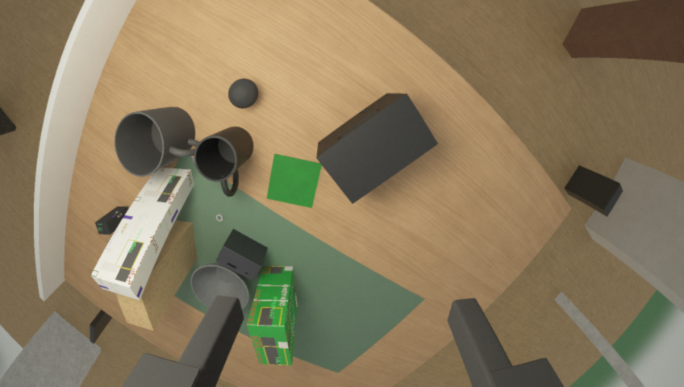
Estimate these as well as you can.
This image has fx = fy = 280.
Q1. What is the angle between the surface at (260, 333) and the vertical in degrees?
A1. 90°

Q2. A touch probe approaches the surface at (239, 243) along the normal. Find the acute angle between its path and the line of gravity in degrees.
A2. 90°

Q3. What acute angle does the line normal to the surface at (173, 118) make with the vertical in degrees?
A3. 89°

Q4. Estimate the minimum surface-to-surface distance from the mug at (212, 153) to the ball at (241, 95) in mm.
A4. 33 millimetres

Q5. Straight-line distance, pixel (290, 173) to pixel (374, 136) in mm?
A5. 180 millimetres

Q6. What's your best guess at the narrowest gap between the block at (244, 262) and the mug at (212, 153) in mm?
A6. 90 millimetres

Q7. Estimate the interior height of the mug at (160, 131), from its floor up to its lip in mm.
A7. 103 millimetres

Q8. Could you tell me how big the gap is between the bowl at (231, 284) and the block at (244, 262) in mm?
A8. 6 millimetres

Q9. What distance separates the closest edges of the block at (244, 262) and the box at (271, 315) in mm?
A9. 13 millimetres

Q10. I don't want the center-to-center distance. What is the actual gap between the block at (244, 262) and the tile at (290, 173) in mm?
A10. 88 millimetres

